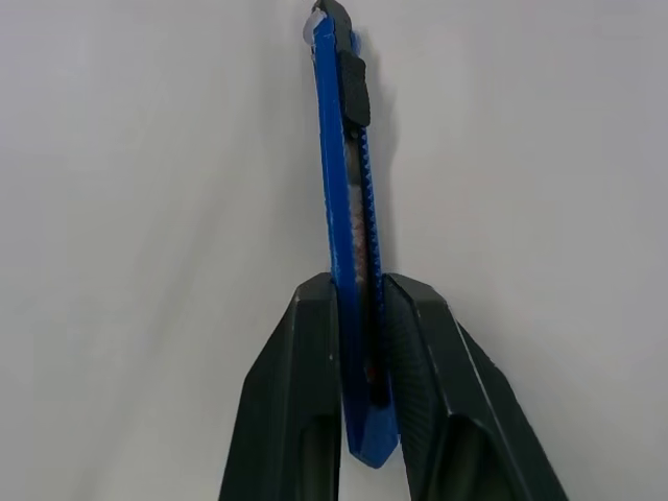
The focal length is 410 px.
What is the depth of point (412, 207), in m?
0.106
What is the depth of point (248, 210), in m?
0.108
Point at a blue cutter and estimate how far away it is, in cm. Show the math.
Position in the image: (347, 188)
Edge pixels: (329, 236), (377, 231)
Span in pixels = √((377 - 329)² + (236 - 231)²) = 48 px
Real span ≈ 1.2 cm
Depth = focal length · real span / span in pixels = 410 · 1.2 / 48 = 10.2 cm
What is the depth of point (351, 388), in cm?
9.0
